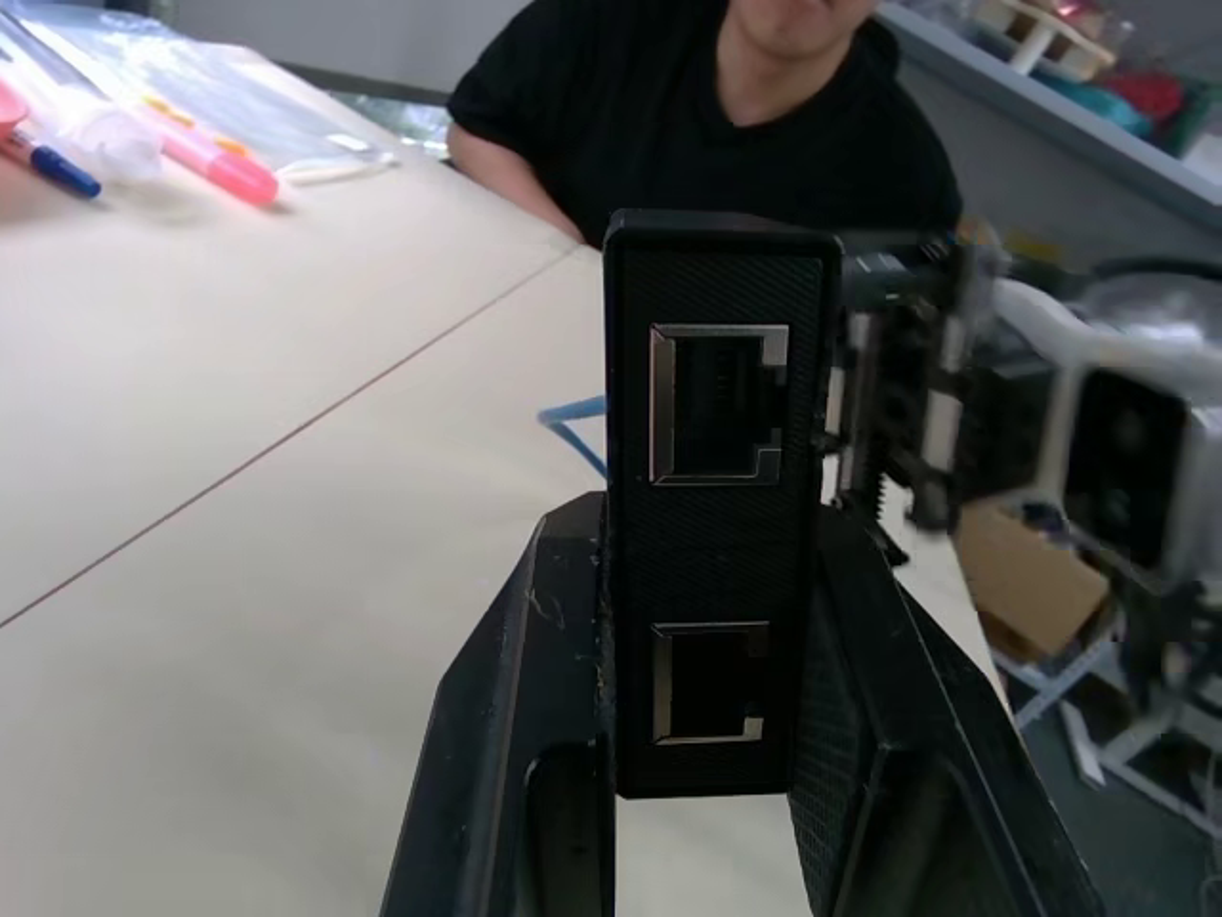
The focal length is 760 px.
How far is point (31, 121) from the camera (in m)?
0.346
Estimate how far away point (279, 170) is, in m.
0.474
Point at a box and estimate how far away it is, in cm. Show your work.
Position in the image: (720, 516)
Edges: (608, 505), (818, 505)
Size in the image = 818 − 608 = 210 px
Real size ≈ 2.0 cm
Distance from the camera = focal length × real size ÷ size in the image = 760 × 2.0 ÷ 210 = 7.2 cm
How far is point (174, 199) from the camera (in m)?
0.392
